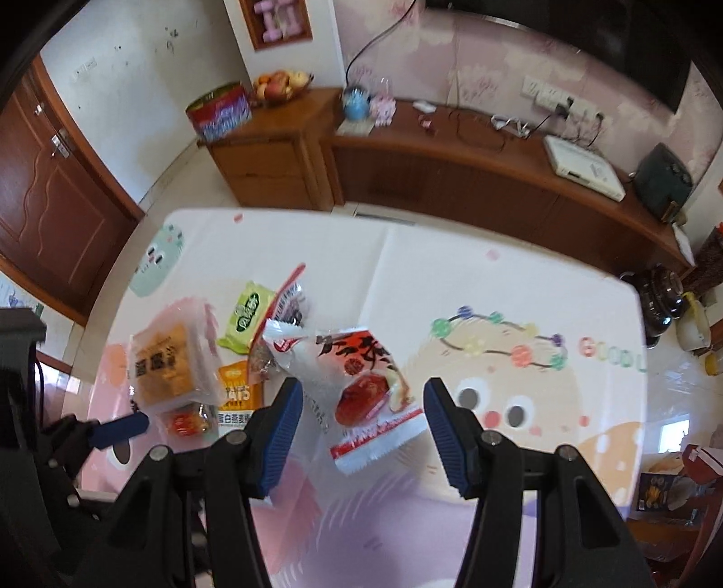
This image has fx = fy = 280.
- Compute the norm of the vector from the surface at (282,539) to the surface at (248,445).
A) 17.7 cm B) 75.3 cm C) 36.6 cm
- A)
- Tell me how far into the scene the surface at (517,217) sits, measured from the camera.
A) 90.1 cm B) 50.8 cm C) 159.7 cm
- A)
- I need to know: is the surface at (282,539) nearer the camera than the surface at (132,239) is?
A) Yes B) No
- A)
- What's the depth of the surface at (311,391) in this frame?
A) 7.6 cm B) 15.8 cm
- B)
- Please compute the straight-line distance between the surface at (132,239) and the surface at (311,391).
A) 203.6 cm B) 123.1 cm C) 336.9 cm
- A)
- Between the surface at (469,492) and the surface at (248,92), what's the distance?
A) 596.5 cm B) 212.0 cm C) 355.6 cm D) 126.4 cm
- D)
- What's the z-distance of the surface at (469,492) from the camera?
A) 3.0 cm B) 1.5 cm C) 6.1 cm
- C)
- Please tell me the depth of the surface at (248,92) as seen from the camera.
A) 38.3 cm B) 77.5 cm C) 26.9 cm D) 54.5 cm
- B)
